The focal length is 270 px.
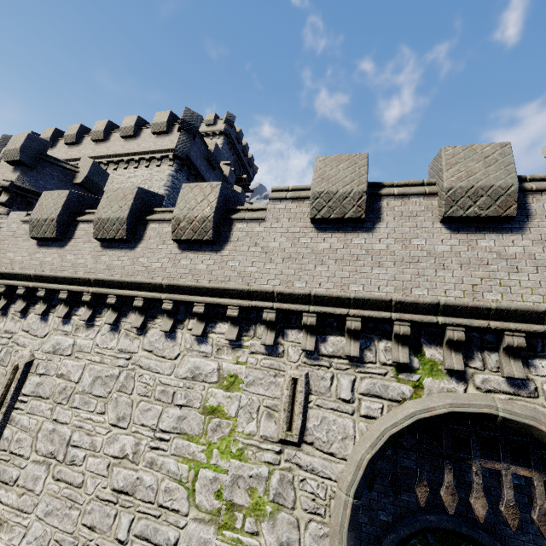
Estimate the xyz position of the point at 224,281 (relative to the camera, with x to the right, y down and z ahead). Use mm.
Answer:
(-1286, 239, 7285)

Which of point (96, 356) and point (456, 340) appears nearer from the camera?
point (456, 340)

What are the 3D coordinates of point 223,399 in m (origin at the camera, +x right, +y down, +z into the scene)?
(-1.22, 3.09, 6.67)

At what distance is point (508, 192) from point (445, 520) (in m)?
7.68

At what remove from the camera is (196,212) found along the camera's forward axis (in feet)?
25.4

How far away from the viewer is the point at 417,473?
18.6ft

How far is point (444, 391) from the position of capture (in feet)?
18.2

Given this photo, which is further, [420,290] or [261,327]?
[261,327]

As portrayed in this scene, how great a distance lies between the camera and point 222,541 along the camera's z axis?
221 inches

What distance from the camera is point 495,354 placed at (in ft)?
18.2

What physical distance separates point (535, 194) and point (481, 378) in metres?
4.21

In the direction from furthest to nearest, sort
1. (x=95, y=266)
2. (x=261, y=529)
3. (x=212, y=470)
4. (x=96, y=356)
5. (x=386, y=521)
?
(x=95, y=266) > (x=96, y=356) > (x=386, y=521) > (x=212, y=470) > (x=261, y=529)

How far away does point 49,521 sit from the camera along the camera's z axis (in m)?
6.67

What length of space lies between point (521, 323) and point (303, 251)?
4667 millimetres

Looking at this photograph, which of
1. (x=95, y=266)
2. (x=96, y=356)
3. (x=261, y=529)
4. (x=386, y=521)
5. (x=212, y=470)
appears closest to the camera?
(x=261, y=529)

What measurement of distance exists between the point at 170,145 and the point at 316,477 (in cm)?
2125

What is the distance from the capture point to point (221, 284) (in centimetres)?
725

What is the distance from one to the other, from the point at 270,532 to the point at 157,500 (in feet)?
8.88

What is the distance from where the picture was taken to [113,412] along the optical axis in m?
7.28

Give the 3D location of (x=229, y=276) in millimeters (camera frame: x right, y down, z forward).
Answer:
(-1152, 103, 7301)

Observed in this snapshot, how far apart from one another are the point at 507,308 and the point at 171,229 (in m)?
8.60

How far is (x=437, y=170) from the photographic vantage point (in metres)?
6.73

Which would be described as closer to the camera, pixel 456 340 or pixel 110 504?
pixel 456 340
